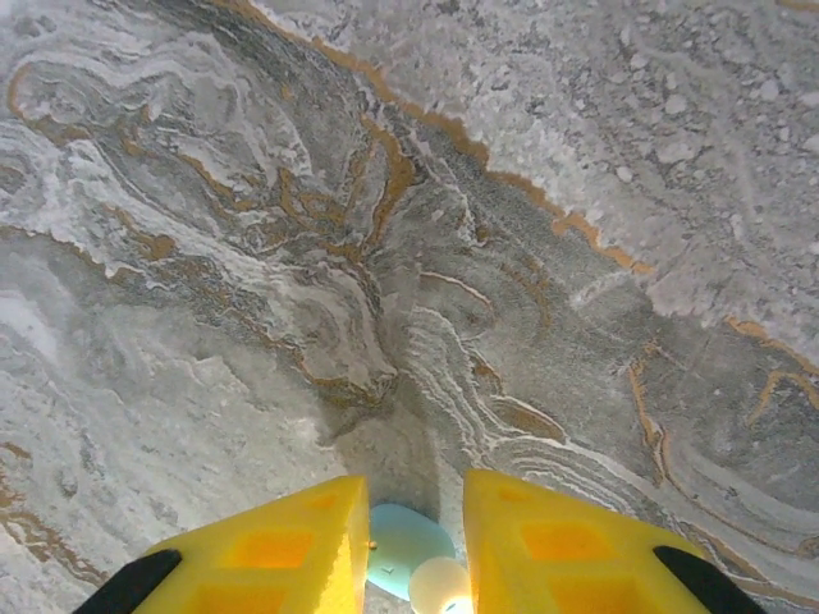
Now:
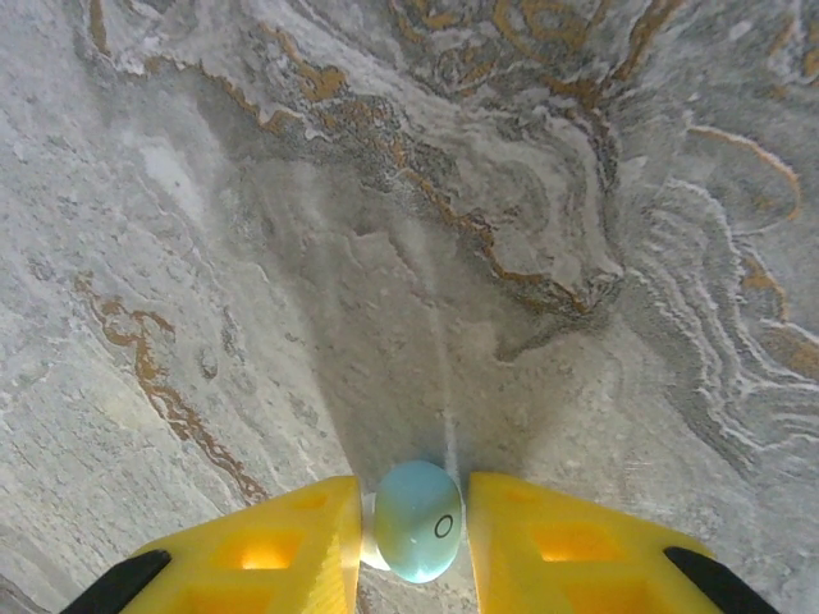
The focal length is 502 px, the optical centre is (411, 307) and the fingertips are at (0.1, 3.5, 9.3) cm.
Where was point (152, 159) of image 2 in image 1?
[5, 308]
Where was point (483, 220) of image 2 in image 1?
[293, 342]
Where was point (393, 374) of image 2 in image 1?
[239, 468]
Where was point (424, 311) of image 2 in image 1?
[257, 415]
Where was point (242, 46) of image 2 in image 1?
[87, 220]
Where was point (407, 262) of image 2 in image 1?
[240, 378]
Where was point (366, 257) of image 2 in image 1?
[206, 377]
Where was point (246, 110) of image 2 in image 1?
[93, 267]
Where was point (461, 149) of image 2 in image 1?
[270, 292]
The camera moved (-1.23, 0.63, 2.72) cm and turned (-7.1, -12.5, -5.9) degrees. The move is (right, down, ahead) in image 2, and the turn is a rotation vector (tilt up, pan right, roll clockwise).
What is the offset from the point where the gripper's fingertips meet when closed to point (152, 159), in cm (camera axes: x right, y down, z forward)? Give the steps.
In image 1: (5, 308)
Lens distortion: small
With the camera's turn undone = (5, 308) rotated by (7.1, 12.5, 5.9) degrees = (162, 218)
Shift in y = 218 - 159 = 59 px
Pixels from centre = 218 - 307 = -89 px
Depth = (focal length * move down - pixels from centre * move ahead) / shift = (502 * 0.63 - (-89) * 2.72) / 59 = (316.26 - (-242.08)) / 59 = 558.34 / 59 = 9.5 cm
Right of the camera = (x - centre x) * depth / focal length = (152 - 411) * 9.5 / 502 = -4.9 cm
Down from the camera = (y - centre y) * depth / focal length = (159 - 307) * 9.5 / 502 = -2.8 cm
From the fingertips = (right, down, depth) - fingertips = (-4.9, -2.8, 9.5) - (0.1, 3.5, 9.3) = (-5.0, -6.3, 0.2) cm
Would the fingertips close on that exact spot? no
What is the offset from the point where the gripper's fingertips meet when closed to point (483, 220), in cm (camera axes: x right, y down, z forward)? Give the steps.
In image 1: (293, 342)
Lens distortion: small
With the camera's turn undone = (293, 342) rotated by (7.1, 12.5, 5.9) degrees = (405, 273)
Shift in x = 405 - 483 = -78 px
Pixels from centre = 405 - 411 = -6 px
Depth = (focal length * move right - pixels from centre * move ahead) / shift = (502 * (-1.23) - (-6) * 2.72) / (-78) = (-617.46 - (-16.32)) / (-78) = -601.14 / (-78) = 7.7 cm
Right of the camera = (x - centre x) * depth / focal length = (483 - 411) * 7.7 / 502 = 1.1 cm
Down from the camera = (y - centre y) * depth / focal length = (220 - 307) * 7.7 / 502 = -1.3 cm
From the fingertips = (right, down, depth) - fingertips = (1.1, -1.3, 7.7) - (0.1, 3.5, 9.3) = (1.0, -4.8, -1.6) cm
Would the fingertips close on that exact spot? no
